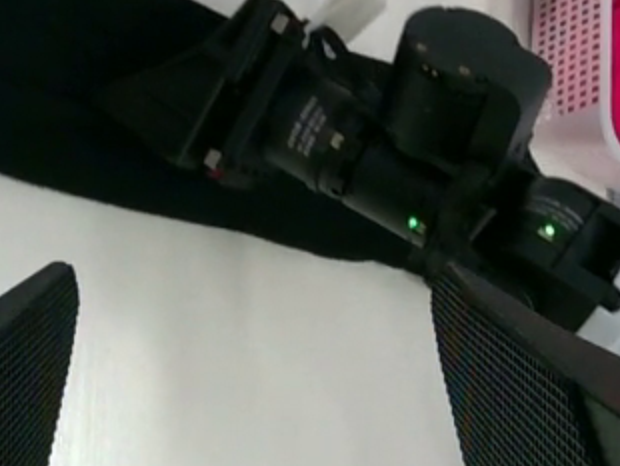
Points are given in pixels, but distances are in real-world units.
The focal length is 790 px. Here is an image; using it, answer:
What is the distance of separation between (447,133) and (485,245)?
5.6 cm

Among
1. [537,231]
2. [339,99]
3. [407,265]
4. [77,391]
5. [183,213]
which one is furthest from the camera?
[407,265]

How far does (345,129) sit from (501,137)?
0.086 meters

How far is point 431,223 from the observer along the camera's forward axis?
1.282 ft

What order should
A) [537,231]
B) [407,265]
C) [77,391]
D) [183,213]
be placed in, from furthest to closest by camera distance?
[407,265]
[183,213]
[77,391]
[537,231]

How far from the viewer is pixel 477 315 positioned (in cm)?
12.7

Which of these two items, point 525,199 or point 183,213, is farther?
point 183,213

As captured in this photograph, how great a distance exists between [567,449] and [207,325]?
43.6cm

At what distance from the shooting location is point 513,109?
340 mm

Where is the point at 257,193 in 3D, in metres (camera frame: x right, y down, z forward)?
(-0.037, -0.028, 0.541)

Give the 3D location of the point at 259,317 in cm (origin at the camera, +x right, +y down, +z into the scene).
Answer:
(-3.6, 5.7, 54.4)

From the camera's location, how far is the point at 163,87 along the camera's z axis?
0.424 meters

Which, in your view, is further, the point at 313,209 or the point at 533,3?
the point at 533,3

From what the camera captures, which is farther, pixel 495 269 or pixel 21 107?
pixel 21 107

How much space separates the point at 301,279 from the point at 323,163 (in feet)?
0.585

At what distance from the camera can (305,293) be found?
0.574m

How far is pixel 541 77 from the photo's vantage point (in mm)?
348

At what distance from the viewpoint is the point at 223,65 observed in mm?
405

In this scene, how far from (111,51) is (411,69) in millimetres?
212

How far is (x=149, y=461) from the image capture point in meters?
0.479

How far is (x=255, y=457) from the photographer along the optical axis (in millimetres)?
531

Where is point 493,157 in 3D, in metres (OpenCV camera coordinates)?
(0.083, -0.035, 0.359)

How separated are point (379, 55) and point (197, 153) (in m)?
0.283
